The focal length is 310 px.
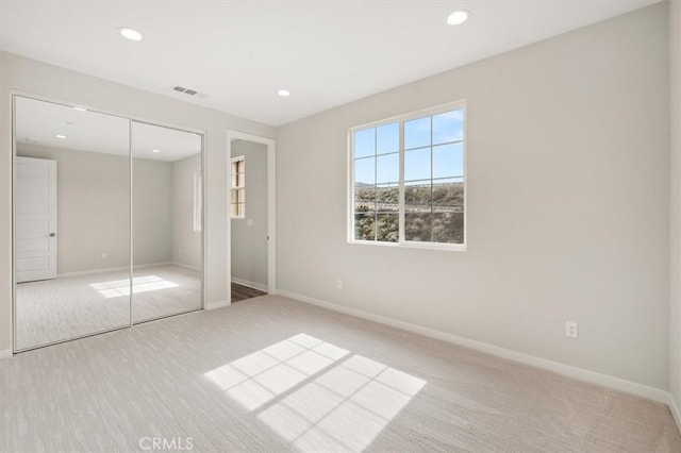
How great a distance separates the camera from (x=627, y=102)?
222 cm

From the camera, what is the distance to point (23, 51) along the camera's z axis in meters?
2.76

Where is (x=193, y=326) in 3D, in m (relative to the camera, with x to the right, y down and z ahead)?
(-1.71, 1.16, 3.57)

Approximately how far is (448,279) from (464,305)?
0.29 m

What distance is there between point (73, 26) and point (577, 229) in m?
4.25

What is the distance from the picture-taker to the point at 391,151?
3.72m

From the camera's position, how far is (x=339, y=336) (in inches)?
130

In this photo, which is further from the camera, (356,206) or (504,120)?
(356,206)

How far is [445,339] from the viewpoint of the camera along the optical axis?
315 centimetres

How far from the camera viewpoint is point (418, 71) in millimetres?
3145

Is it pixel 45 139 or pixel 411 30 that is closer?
pixel 411 30

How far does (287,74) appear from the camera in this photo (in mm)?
3236

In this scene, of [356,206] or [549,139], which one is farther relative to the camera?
[356,206]

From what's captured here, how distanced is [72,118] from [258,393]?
335cm

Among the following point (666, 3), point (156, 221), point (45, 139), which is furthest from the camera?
point (156, 221)

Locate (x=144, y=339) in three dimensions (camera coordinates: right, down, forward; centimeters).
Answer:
(-203, 117, 320)

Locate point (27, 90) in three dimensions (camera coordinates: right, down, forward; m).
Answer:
(-2.91, -1.26, 2.87)

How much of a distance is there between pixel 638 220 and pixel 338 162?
9.91 ft

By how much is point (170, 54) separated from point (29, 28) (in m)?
0.98

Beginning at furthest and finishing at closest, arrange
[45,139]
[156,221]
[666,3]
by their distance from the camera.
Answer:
1. [156,221]
2. [45,139]
3. [666,3]

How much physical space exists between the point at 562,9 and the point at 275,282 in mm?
4629

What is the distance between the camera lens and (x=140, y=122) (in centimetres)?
363

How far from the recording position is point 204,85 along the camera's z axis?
3490mm
